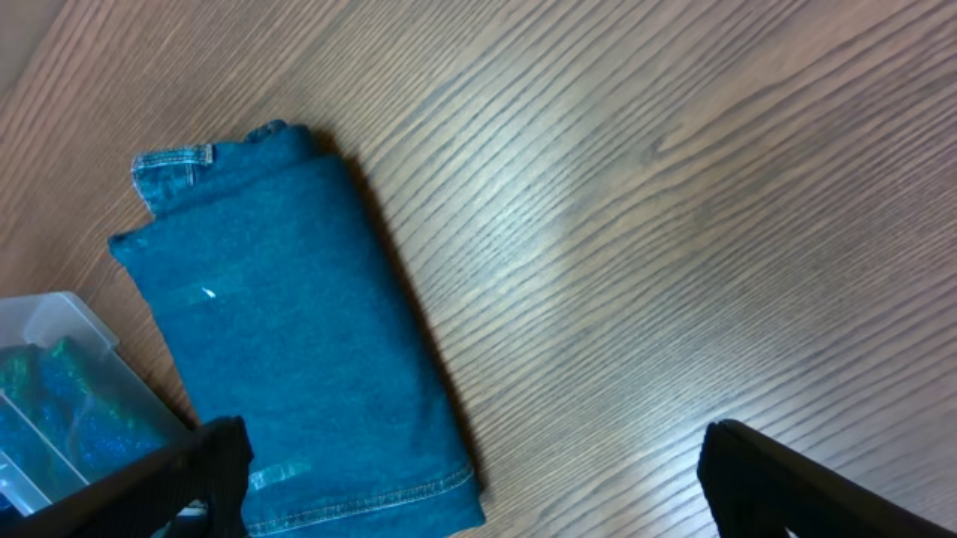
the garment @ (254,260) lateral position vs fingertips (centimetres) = left 14
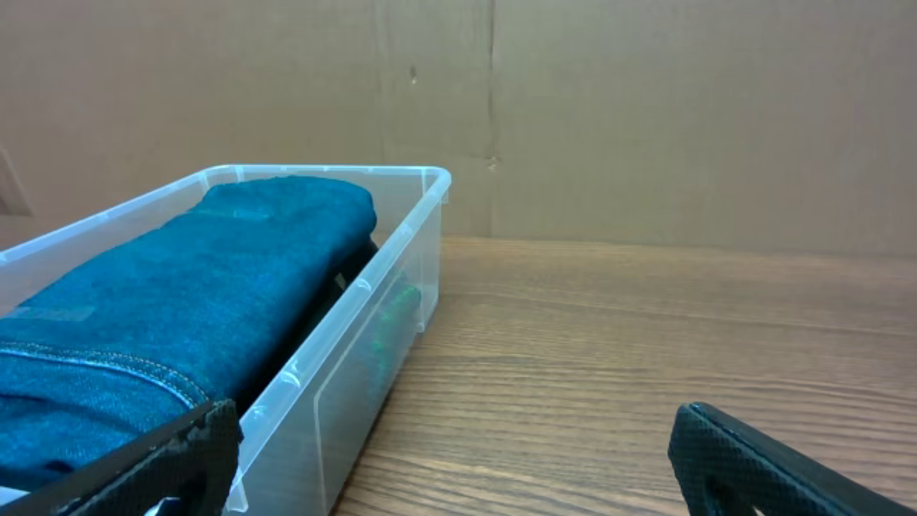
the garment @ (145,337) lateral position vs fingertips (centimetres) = left 16
